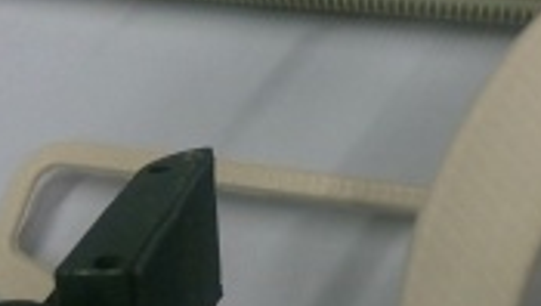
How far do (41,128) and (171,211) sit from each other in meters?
0.095

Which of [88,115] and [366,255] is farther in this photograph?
[88,115]

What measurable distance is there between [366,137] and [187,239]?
7.0 cm

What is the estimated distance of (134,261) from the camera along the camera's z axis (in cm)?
7.2

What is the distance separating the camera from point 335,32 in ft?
0.539

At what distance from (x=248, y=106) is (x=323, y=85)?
0.018m

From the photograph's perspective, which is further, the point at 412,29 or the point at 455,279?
the point at 412,29

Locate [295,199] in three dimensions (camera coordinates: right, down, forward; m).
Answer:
(0.006, 0.010, 0.144)

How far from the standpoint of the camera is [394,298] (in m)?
0.129

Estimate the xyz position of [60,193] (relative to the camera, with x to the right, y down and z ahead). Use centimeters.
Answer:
(-4.7, 0.9, 15.7)

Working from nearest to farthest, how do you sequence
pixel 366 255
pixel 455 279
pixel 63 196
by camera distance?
pixel 455 279 < pixel 366 255 < pixel 63 196

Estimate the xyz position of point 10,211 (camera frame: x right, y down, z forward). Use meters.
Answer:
(-0.057, 0.013, 0.155)

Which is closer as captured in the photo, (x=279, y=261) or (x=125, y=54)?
(x=279, y=261)

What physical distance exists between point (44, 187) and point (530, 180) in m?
0.113

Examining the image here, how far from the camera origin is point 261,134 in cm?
15.4

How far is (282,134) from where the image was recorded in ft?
0.502

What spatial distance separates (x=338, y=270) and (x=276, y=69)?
0.053 metres

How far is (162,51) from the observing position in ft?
0.565

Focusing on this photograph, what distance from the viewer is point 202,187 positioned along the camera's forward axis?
9.5 cm

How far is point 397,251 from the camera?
13.4 cm

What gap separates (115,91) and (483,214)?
107 millimetres

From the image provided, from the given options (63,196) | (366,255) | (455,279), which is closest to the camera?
(455,279)

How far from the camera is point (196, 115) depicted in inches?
6.30
